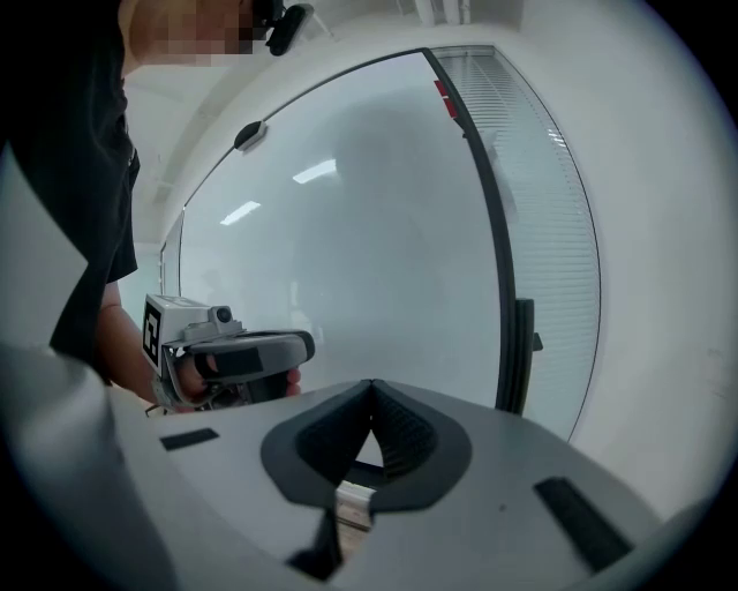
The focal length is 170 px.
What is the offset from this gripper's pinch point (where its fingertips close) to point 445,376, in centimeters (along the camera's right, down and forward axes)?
(11.3, 6.4, 11.5)

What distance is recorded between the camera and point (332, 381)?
289 mm

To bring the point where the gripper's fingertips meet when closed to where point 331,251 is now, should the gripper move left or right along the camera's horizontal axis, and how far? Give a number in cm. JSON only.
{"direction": "left", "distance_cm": 5.6}

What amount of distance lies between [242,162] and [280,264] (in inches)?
15.41

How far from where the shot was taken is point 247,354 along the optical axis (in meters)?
0.115

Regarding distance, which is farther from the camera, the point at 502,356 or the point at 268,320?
the point at 268,320

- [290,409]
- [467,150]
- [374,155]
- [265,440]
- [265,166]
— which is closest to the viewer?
[265,440]

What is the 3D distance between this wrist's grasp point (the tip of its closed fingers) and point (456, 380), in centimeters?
18.2

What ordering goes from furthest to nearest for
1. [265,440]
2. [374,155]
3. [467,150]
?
1. [374,155]
2. [467,150]
3. [265,440]

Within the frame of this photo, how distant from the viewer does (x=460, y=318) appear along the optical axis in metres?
0.212

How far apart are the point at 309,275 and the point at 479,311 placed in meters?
0.267

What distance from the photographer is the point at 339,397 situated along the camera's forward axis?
0.280ft

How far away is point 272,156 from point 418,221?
1.280 ft

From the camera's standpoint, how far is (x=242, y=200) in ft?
1.198

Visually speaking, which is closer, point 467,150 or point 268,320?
point 467,150

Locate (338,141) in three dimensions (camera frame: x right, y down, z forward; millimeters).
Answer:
(-59, -282, 258)

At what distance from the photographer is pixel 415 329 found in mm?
234

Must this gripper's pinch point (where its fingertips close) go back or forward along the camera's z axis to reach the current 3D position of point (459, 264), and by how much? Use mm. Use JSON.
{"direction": "forward", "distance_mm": 101}

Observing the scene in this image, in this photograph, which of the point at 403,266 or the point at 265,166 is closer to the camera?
the point at 403,266

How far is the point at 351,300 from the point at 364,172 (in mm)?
206

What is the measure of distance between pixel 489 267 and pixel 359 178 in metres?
0.233

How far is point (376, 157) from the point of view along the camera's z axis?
23.6cm

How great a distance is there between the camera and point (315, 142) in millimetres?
276

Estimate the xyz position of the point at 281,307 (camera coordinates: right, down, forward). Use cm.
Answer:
(-17.5, 2.6, 32.3)

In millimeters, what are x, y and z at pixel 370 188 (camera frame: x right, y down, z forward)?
(0, -162, 243)

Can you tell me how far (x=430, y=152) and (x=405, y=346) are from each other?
11.32 inches

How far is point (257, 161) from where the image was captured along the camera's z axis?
13.46 inches
